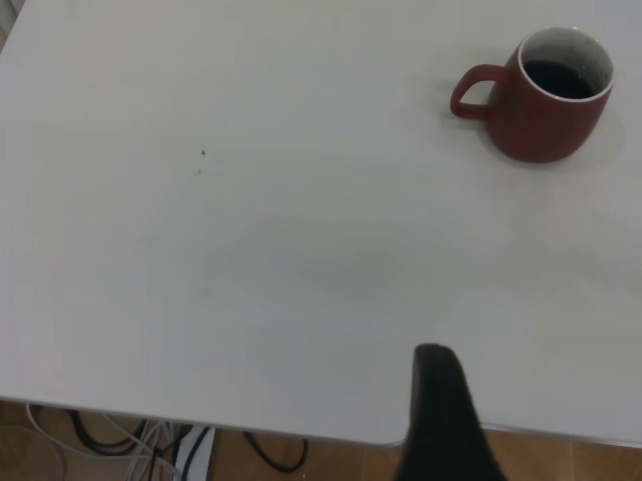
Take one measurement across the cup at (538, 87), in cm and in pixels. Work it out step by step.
Physical span ≈ 9.0 cm
Edge pixels: (507, 63), (592, 130)
Span in the image = √((592 − 507)² + (130 − 63)²) = 108 px
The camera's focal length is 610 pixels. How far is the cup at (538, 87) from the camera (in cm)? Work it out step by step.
Distance = focal length × physical span / span in the image = 610 × 9.0 / 108 = 50.8 cm
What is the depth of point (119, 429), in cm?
151.3
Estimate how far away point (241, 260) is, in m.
0.508
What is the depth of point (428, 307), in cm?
49.4
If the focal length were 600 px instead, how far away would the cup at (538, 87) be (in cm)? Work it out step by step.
Distance = focal length × physical span / span in the image = 600 × 9.0 / 108 = 50.0 cm
